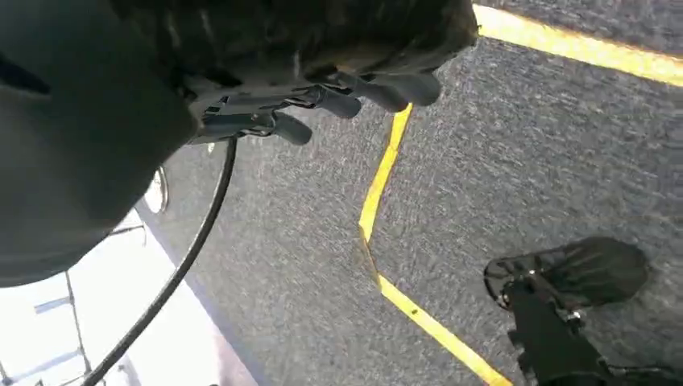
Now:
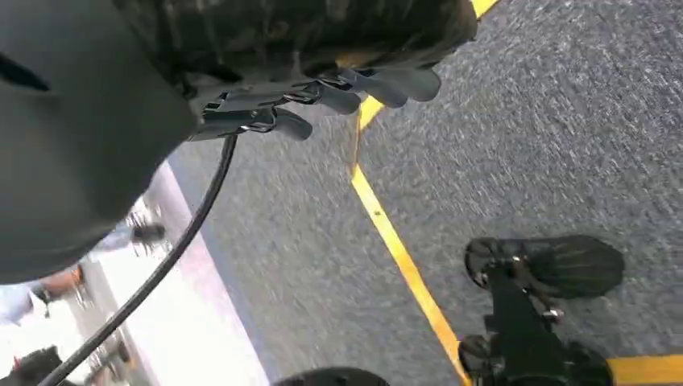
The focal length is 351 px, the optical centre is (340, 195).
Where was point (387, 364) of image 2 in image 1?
out of view
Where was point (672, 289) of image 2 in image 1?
out of view
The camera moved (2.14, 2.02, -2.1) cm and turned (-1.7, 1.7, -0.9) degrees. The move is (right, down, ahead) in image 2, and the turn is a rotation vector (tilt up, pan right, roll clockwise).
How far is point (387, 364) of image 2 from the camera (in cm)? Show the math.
Same point in image 1: out of view, so can't triangulate
Depth by eye ≈ 101.2 cm
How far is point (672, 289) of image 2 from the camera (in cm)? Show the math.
Same point in image 1: out of view, so can't triangulate
Depth by eye ≈ 50.9 cm
